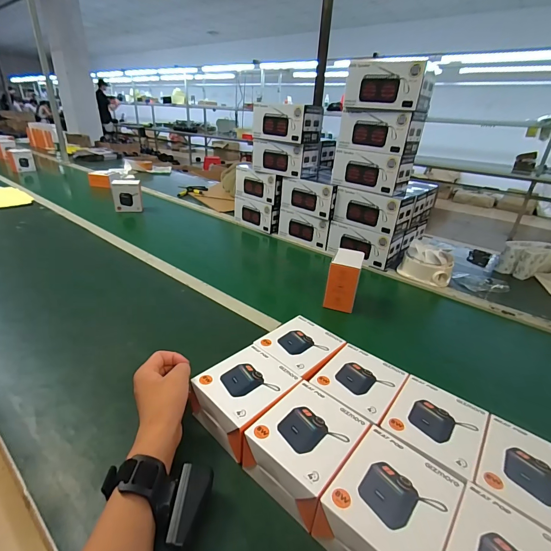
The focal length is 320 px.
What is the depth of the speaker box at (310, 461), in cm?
36.3
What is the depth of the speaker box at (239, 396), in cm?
42.6
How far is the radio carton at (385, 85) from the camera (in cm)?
79.5
